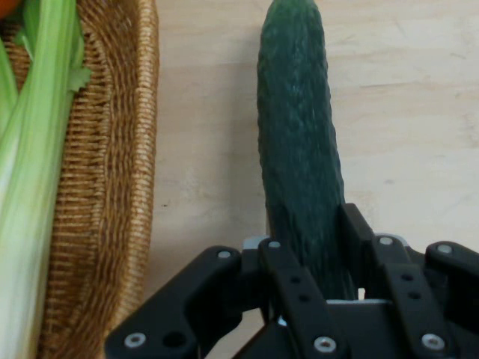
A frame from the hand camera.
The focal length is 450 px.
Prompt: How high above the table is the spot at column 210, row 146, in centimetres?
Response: 0.0 cm

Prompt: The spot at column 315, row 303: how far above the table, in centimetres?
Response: 17.0 cm

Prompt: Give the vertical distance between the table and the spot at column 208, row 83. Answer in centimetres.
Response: 0.0 cm

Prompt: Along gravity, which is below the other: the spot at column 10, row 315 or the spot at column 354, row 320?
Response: the spot at column 10, row 315

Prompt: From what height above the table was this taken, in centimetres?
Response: 28.3 cm

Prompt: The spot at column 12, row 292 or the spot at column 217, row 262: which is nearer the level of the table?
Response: the spot at column 12, row 292

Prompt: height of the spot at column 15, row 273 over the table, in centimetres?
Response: 5.9 cm

